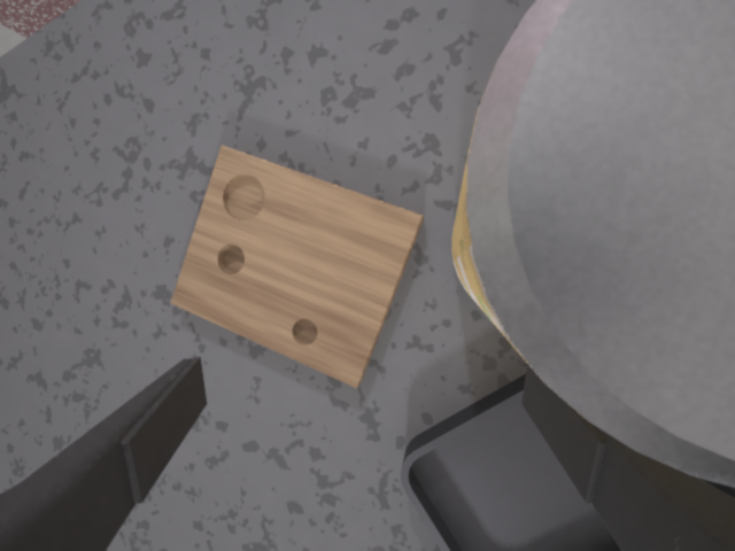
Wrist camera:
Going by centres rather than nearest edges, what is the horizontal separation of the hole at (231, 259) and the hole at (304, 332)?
1.9 inches
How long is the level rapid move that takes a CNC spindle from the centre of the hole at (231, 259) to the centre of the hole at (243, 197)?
1.1 inches
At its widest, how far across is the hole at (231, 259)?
0.5 inches
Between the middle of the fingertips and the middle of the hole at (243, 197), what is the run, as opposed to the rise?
3.7 inches
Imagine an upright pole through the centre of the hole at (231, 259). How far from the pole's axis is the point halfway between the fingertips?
3.2 inches
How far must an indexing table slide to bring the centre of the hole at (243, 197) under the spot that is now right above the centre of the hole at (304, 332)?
2.6 inches
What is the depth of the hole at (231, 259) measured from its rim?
0.2 inches
